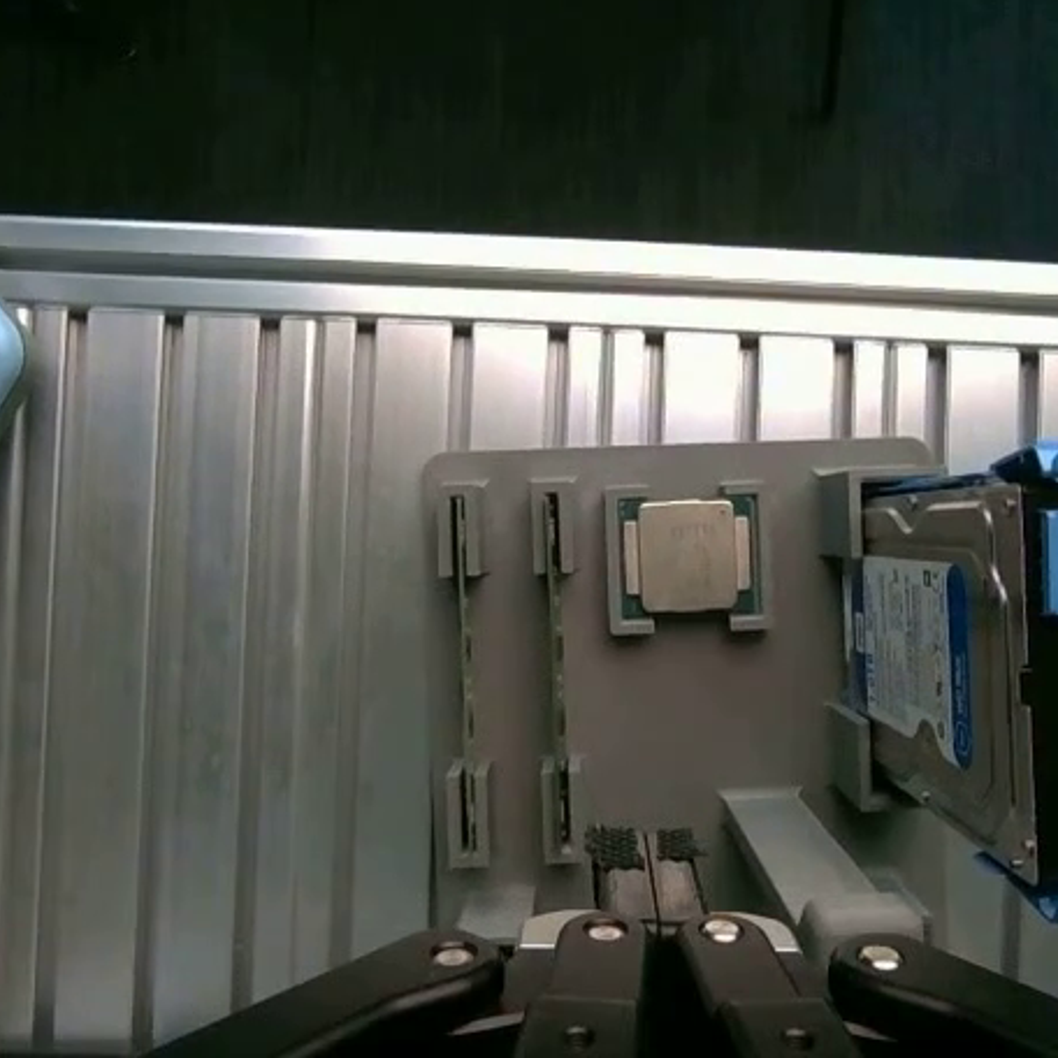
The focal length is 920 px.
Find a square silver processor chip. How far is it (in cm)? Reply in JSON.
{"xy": [685, 537], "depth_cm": 35.7}
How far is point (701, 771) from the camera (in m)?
0.369
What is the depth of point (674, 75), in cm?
125.6
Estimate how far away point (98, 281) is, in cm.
37.7
